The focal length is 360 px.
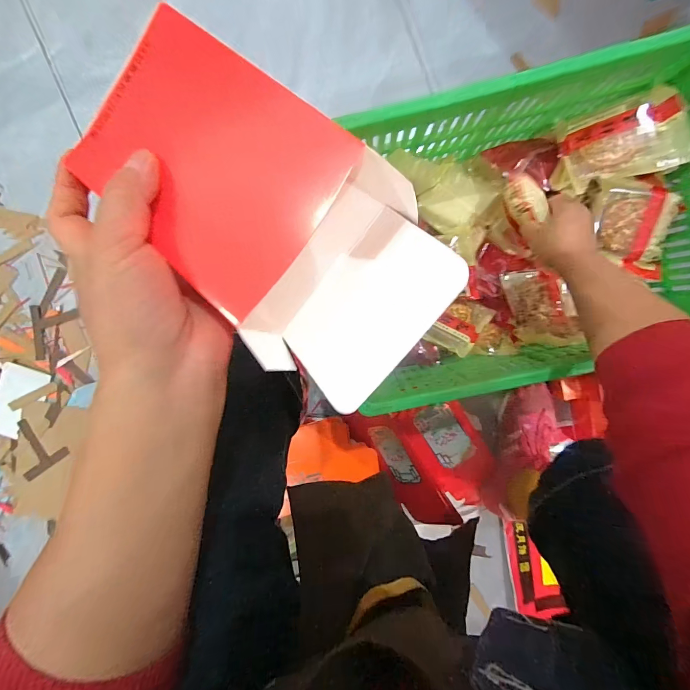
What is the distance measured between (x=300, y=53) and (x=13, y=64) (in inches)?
21.19

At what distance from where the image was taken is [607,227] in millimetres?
493

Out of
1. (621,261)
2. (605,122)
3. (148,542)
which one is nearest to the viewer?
(148,542)

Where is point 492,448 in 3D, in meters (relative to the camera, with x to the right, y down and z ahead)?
(0.263, 0.186, 0.642)

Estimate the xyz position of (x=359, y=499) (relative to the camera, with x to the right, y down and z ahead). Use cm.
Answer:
(2.1, 23.6, 54.6)

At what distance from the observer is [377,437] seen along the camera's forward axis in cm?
60.5

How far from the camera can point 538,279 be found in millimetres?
560

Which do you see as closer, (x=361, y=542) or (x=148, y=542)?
(x=148, y=542)

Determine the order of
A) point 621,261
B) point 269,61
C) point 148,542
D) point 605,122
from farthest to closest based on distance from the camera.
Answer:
point 269,61, point 621,261, point 605,122, point 148,542

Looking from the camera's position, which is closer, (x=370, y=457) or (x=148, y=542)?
(x=148, y=542)

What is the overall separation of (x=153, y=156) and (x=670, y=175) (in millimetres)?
616

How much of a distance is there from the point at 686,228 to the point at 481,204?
255 millimetres

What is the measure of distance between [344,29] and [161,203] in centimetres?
61.6

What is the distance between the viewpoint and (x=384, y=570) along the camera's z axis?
1.696ft

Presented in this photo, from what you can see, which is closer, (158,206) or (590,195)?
(158,206)

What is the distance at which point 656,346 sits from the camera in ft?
0.940

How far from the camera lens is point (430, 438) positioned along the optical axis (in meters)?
0.597

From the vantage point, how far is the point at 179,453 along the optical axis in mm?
165

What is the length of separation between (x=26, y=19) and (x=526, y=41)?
2.867 ft

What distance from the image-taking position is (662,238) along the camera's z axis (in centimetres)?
47.3

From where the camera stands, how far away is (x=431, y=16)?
1.956 feet

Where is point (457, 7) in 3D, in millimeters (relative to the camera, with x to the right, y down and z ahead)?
(189, -569, 596)

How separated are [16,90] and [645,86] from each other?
40.14 inches
